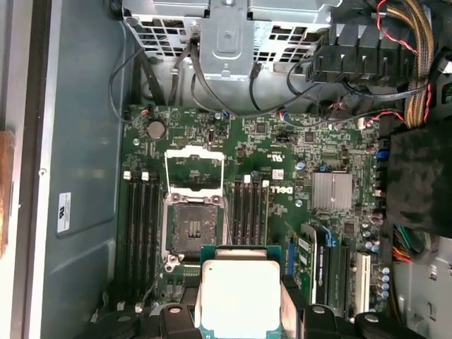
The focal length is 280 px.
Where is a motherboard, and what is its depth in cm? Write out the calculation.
Location: (237, 205)
Endpoints: (119, 205), (381, 219)
Apparent size = √((381 − 119)² + (219 − 205)²) = 262 px
Actual size ≈ 30.5 cm
Depth = focal length × actual size ÷ apparent size = 280 × 30.5 ÷ 262 = 32.6 cm
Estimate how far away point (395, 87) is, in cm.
29.4
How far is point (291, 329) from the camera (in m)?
0.122
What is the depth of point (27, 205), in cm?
17.7
